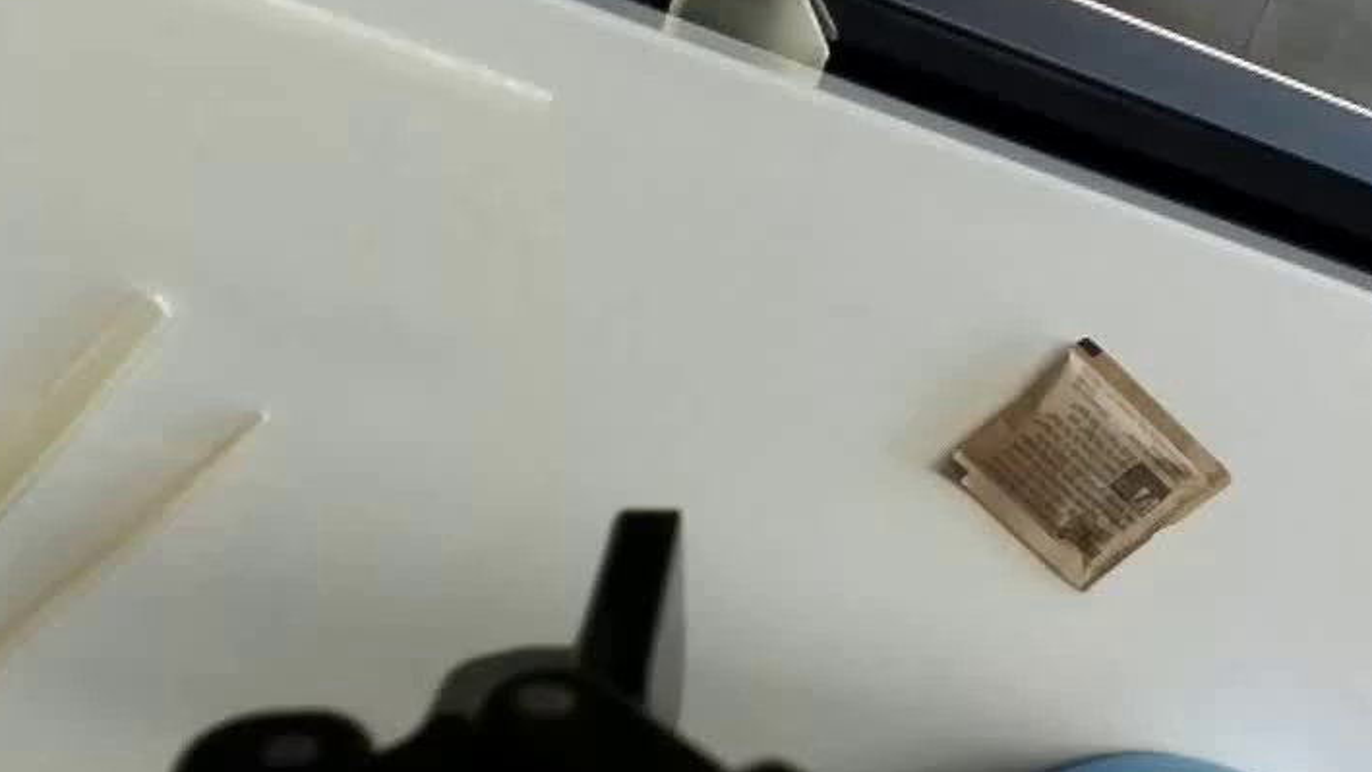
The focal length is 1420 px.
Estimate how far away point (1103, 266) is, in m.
0.35
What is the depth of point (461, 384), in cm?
35.2
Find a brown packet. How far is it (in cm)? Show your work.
Location: (1086, 467)
Edges: (1020, 539), (1153, 401)
Size in the image = √((1153 - 1020)² + (539 - 401)²) = 192 px
Real size ≈ 5.0 cm
Depth = focal length × real size / size in the image = 1420 × 5.0 / 192 = 37.0 cm
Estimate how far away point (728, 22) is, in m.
0.37
